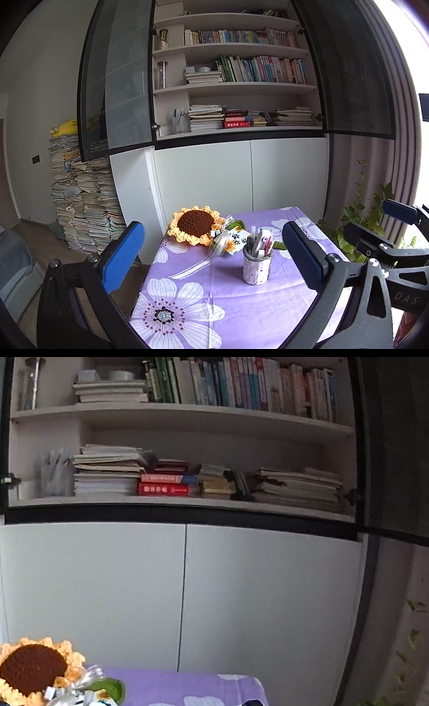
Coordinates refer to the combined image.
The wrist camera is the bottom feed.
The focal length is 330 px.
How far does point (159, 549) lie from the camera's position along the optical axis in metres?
0.837

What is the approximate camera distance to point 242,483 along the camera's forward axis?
105.6cm

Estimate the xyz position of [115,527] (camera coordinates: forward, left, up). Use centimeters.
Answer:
(81.8, 24.9, 1.5)

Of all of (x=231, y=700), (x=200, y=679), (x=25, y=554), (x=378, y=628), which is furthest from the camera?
(x=378, y=628)

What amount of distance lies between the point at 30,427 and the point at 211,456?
604mm

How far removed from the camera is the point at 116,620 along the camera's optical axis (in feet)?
2.738

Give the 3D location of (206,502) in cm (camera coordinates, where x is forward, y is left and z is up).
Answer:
(86.5, 1.8, 7.7)

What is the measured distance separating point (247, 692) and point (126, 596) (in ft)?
1.344

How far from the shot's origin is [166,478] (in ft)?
2.794

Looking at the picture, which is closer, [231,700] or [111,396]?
[231,700]

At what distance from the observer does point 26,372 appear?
813 mm

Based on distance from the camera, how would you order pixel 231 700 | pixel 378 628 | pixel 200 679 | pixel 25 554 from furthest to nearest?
pixel 378 628
pixel 25 554
pixel 200 679
pixel 231 700

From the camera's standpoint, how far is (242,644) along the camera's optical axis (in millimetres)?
885

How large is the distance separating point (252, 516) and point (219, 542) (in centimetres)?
11.8

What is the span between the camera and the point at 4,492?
77.9 centimetres

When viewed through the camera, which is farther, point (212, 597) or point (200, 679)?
point (212, 597)

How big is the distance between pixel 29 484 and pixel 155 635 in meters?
0.572

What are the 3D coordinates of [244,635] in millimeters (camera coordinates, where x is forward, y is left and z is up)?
(883, -89, -280)

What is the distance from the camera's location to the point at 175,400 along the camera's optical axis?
0.967 meters

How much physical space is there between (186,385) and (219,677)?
0.831 meters

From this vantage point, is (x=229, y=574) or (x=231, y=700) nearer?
(x=231, y=700)

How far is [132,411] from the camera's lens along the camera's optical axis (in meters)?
0.874

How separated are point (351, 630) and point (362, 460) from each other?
1.637 feet
